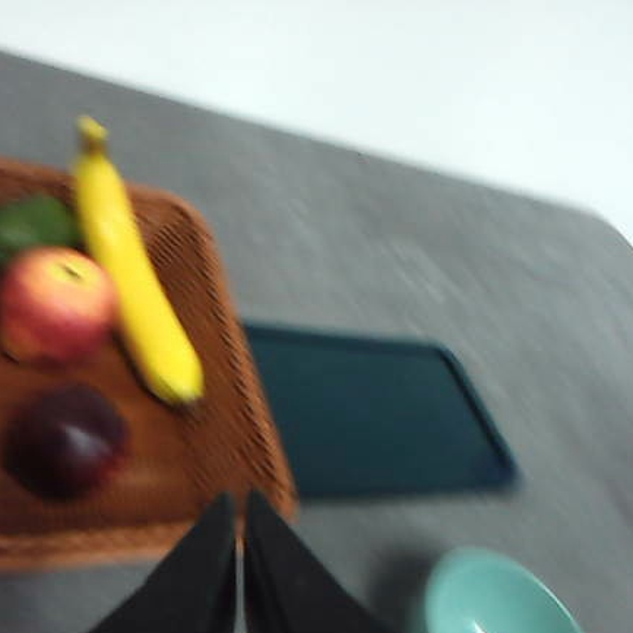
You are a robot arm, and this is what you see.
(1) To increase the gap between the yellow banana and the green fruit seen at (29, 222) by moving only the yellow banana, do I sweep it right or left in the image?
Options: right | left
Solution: right
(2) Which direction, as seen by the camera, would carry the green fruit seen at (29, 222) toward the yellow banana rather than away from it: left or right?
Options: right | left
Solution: right
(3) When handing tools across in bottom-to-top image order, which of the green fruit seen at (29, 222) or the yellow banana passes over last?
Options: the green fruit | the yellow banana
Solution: the green fruit
